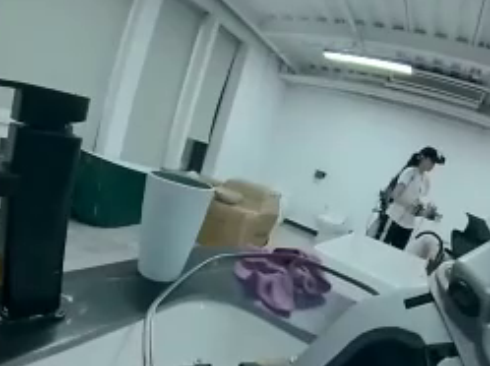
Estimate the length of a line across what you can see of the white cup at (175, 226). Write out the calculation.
Physical span: about 6.6 cm
Edges: (141, 221), (199, 230)
Span in pixels = sqrt((199 - 141)^2 + (230 - 221)^2) = 59 px
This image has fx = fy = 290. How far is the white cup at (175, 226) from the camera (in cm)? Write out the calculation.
Distance from the camera = focal length * physical span / span in pixels = 290 * 6.6 / 59 = 32.4 cm
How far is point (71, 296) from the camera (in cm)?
26.5
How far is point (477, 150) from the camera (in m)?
3.536
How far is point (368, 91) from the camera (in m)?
4.203
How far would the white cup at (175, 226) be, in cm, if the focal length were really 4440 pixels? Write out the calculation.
Distance from the camera = focal length * physical span / span in pixels = 4440 * 6.6 / 59 = 496.7 cm
